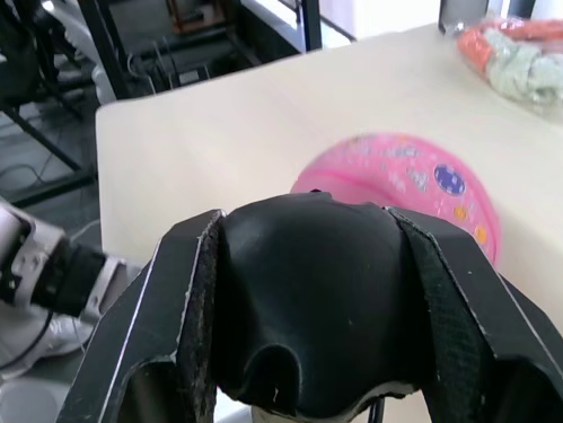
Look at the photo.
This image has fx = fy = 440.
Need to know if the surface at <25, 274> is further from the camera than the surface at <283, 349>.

Yes.

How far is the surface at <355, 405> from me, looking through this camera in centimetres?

6.9 cm.

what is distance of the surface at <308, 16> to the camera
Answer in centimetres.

156.6 cm.

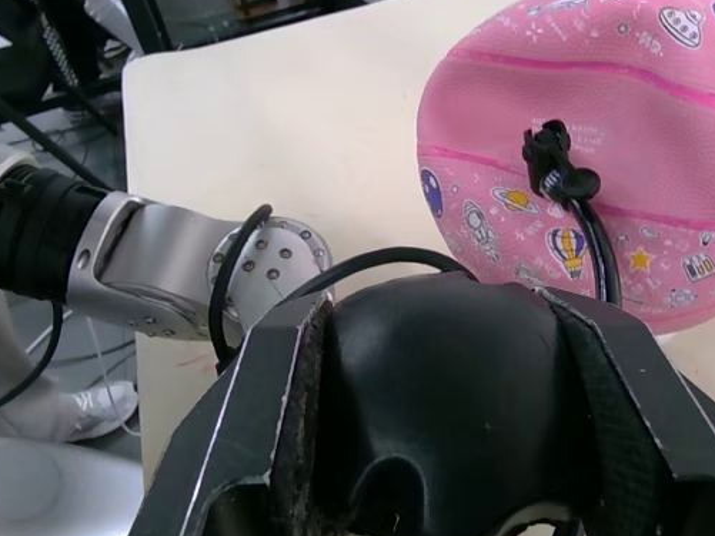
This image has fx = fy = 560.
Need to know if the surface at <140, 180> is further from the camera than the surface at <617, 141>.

Yes.

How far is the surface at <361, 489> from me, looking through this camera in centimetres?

6.7 cm.

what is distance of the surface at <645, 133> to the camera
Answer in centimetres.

20.5 cm.

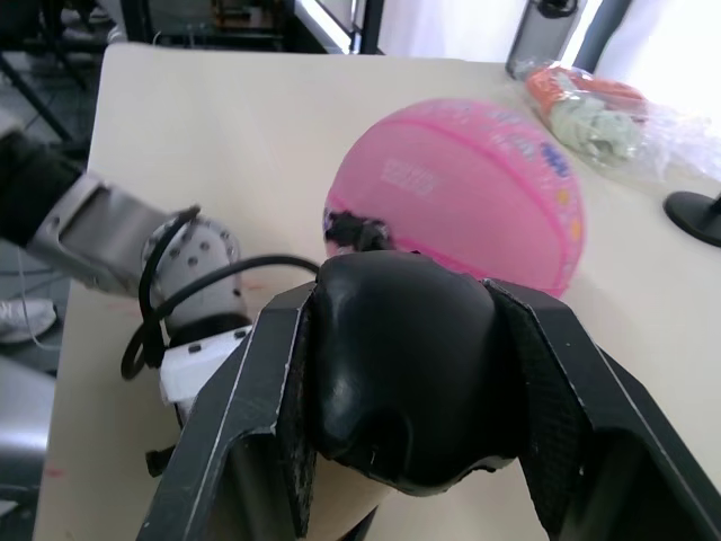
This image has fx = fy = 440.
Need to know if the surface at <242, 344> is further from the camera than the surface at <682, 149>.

No.

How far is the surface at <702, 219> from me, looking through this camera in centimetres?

52.2 cm.

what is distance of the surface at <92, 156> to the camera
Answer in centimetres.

47.1 cm.

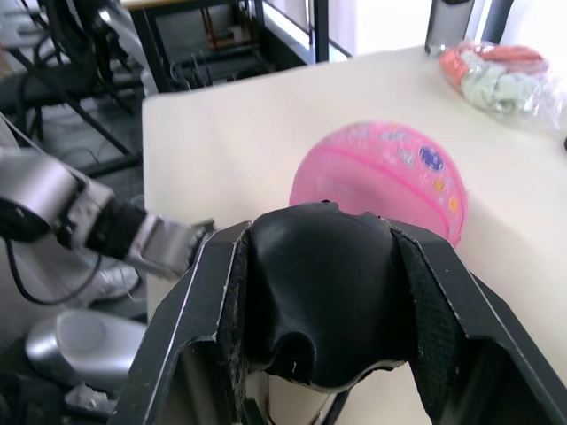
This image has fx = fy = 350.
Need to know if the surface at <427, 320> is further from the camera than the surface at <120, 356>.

No.

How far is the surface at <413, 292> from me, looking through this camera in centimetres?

7.5 cm.

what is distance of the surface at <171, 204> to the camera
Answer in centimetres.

53.9 cm.

